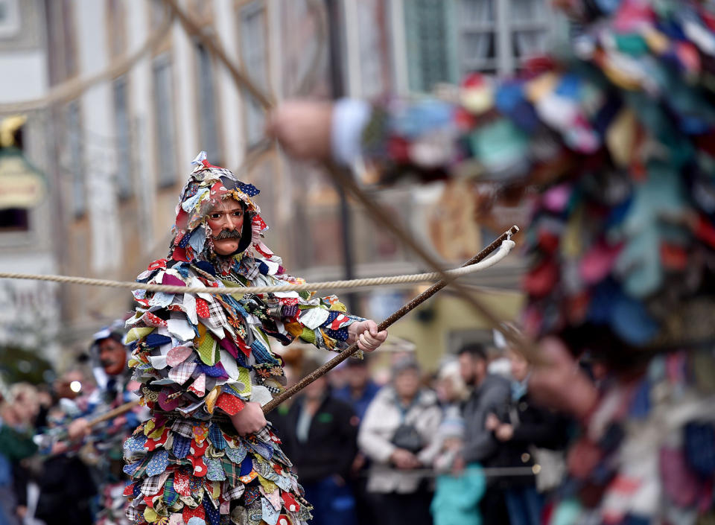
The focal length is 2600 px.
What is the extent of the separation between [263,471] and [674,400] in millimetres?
4807

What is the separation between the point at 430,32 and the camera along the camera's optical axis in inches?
1330

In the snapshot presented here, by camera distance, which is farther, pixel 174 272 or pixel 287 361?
pixel 287 361

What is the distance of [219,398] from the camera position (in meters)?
10.5

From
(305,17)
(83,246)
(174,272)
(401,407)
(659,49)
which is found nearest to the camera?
(659,49)

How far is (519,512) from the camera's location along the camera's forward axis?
52.1 ft

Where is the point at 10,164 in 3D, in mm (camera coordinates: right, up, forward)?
(-6412, 1801, 48071)

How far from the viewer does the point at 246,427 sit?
34.8 feet

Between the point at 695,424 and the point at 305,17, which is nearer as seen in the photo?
the point at 695,424

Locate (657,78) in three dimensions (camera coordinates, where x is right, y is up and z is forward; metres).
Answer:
(0.68, 0.42, 5.92)

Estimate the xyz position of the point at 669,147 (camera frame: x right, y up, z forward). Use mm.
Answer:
(727, 269, 6065)

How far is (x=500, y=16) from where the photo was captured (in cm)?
3339

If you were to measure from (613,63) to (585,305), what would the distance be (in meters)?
0.69

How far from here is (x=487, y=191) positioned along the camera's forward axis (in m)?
6.76

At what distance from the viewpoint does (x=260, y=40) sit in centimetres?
3607

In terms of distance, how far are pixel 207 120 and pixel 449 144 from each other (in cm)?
3241

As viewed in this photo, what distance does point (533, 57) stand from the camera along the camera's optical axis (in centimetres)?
624

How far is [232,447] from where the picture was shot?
10.7m

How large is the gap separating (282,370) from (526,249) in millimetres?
4782

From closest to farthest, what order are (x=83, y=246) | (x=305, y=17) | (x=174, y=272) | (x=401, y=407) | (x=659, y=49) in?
(x=659, y=49)
(x=174, y=272)
(x=401, y=407)
(x=305, y=17)
(x=83, y=246)

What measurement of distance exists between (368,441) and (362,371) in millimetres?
2829

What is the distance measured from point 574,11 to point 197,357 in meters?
4.37

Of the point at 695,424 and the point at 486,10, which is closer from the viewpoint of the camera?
the point at 695,424
